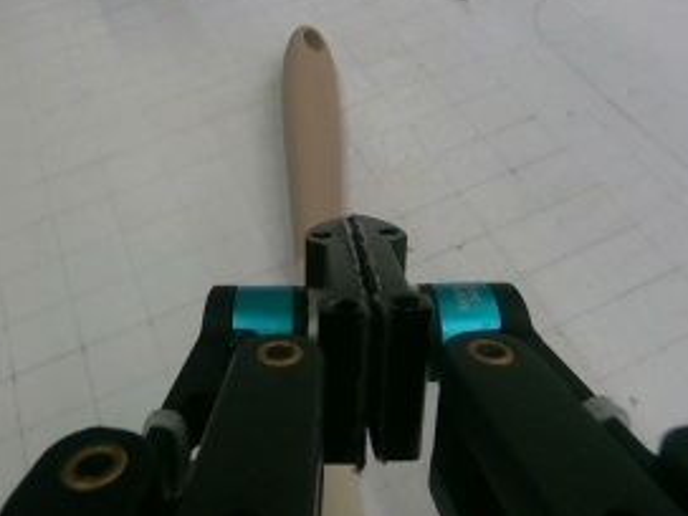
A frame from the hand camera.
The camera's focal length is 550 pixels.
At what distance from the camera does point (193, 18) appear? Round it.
Judging by eye, point (193, 18) is 26 cm from the camera.
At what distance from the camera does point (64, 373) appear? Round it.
Judging by eye, point (64, 373) is 17 cm from the camera.
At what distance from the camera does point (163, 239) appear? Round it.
Judging by eye, point (163, 239) is 20 cm from the camera.
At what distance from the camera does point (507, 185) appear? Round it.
Judging by eye, point (507, 185) is 21 cm from the camera.
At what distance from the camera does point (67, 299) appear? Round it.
Judging by eye, point (67, 299) is 19 cm from the camera.
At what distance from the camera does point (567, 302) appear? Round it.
Judging by eye, point (567, 302) is 18 cm from the camera.
